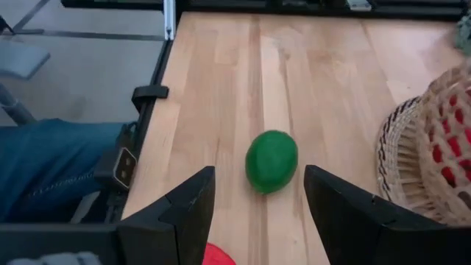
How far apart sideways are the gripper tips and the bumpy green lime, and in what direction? My estimate is 1.3 inches to the right.
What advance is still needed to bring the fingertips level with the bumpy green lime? Approx. 6.7 inches.
